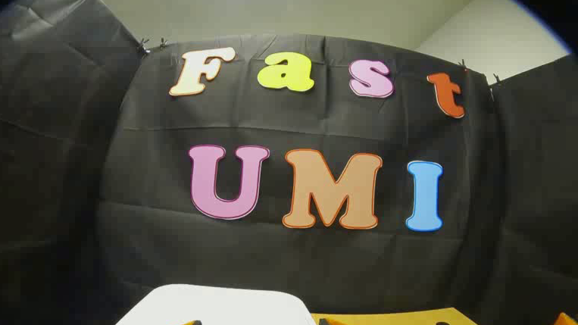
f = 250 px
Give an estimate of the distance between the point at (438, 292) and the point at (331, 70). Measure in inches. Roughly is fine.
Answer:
43
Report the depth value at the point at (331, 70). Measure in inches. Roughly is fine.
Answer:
37
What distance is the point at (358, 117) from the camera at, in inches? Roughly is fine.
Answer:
34
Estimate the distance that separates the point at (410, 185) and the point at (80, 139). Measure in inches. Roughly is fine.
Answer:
48
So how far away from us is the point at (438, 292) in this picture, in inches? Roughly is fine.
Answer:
27
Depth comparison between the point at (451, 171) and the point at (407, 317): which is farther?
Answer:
point at (451, 171)
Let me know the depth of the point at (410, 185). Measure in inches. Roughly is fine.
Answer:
31
